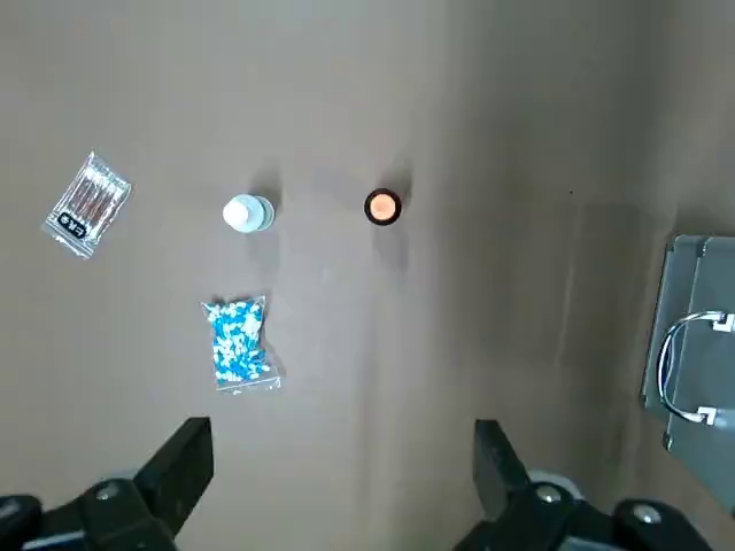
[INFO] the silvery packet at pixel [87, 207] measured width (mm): 74
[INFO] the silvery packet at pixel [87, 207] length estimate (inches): 5.1
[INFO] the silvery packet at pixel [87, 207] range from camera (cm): 60.8
